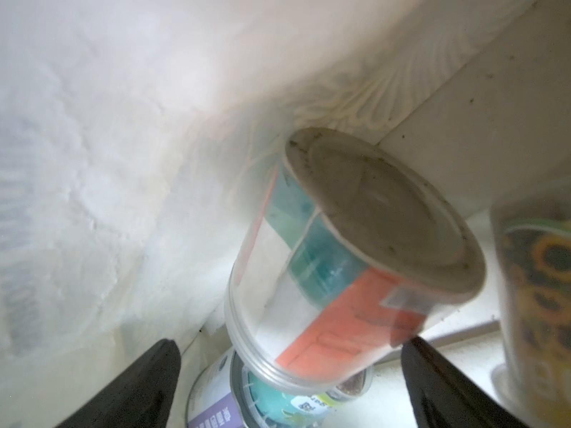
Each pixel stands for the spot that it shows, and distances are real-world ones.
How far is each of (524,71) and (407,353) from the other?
0.117 m

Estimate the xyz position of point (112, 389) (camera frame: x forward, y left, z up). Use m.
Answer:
(0.069, 0.049, -0.046)

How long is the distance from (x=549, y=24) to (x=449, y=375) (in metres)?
0.127

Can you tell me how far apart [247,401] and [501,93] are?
0.656 ft

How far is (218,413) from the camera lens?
0.161m

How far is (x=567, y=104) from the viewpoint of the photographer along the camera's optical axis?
90 millimetres

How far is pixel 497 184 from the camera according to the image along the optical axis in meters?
0.106

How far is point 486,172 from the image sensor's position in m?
0.108

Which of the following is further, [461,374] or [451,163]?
[451,163]

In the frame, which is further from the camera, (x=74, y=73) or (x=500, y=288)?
(x=500, y=288)

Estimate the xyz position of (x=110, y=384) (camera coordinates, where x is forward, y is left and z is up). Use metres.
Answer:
(0.070, 0.050, -0.046)

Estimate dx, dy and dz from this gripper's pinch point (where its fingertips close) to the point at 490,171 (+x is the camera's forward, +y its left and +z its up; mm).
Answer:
(12, -91, 68)

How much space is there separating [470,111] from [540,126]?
1.02 inches

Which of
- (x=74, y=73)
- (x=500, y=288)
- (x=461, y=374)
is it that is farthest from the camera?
(x=500, y=288)

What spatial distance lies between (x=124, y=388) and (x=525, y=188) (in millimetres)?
161

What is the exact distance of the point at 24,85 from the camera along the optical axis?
0.158 ft

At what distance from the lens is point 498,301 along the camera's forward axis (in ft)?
0.356

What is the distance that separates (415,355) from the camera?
0.282 feet

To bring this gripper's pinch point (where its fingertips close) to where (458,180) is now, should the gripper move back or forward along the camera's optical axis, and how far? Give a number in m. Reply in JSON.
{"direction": "forward", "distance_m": 0.021}

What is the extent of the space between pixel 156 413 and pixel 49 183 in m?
0.076

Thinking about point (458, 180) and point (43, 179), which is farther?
point (458, 180)

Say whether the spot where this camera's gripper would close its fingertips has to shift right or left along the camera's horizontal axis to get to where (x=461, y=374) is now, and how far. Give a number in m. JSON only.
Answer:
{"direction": "right", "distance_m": 0.050}

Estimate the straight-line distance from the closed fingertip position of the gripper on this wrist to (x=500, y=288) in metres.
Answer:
0.097

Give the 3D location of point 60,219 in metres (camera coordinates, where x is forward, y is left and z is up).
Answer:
(0.071, 0.065, -0.001)

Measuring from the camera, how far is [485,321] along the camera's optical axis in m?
0.116

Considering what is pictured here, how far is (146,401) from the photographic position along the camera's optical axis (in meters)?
0.077

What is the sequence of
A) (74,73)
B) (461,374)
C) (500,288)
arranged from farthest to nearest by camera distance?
(500,288) → (461,374) → (74,73)
